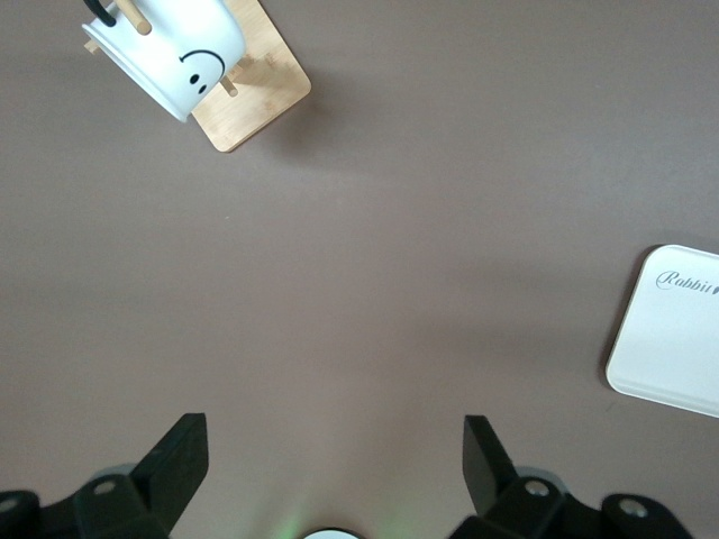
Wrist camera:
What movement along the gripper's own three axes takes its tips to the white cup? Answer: left by 4.6 inches, up by 8.7 inches, forward by 7.1 inches
